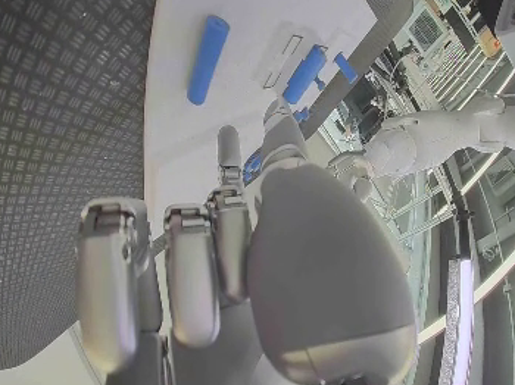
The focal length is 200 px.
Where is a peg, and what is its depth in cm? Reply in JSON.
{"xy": [208, 58], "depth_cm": 10.6}
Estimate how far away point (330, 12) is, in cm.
18.2
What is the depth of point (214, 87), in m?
0.154
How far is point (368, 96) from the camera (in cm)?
164.5
